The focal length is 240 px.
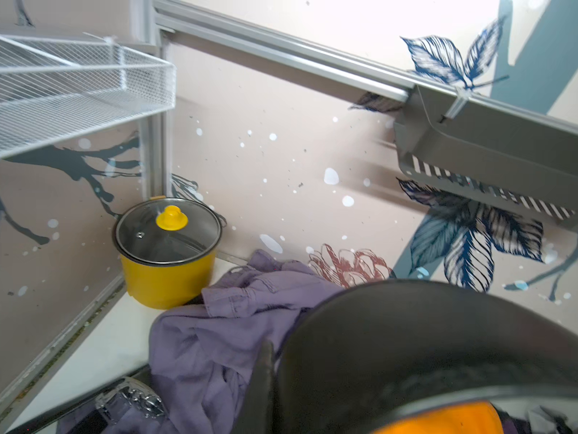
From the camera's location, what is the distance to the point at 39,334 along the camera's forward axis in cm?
35.3

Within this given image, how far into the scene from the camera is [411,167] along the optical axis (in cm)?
30.7

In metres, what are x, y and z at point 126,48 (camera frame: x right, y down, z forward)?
(-0.211, -0.203, 0.300)

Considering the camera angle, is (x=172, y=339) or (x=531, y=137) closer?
(x=172, y=339)

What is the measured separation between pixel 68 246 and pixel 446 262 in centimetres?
70.3

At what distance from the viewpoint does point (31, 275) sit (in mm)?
314

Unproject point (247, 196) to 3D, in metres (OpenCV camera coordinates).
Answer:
(-0.092, -0.042, 0.526)

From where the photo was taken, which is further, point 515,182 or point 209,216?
point 209,216

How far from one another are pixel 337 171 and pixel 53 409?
20.61 inches

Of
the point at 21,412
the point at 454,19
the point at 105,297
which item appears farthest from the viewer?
the point at 105,297

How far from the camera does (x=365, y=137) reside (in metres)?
0.442

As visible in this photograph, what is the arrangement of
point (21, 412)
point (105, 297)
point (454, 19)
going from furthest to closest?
1. point (105, 297)
2. point (454, 19)
3. point (21, 412)

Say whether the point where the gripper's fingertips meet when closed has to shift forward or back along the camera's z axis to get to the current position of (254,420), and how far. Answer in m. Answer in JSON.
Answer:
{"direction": "back", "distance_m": 0.036}

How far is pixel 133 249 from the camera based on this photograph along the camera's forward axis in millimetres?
360

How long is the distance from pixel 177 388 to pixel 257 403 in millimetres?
303

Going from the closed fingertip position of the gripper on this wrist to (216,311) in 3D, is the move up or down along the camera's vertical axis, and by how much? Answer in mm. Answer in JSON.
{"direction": "down", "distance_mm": 63}

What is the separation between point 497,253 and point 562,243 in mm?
102

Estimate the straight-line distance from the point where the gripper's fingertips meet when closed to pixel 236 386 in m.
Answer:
0.273

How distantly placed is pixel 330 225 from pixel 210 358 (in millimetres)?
329

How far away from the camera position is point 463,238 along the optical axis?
1.680 feet

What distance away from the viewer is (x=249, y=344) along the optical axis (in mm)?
334

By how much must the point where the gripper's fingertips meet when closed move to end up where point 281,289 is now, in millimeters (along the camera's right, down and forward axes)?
(-8, 51, 265)

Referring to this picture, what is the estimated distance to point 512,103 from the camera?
0.393m

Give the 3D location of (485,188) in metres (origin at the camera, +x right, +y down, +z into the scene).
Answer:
(0.228, -0.031, 0.295)

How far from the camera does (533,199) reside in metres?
0.299

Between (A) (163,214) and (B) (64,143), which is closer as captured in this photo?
(B) (64,143)

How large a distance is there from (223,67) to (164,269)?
32.7 cm
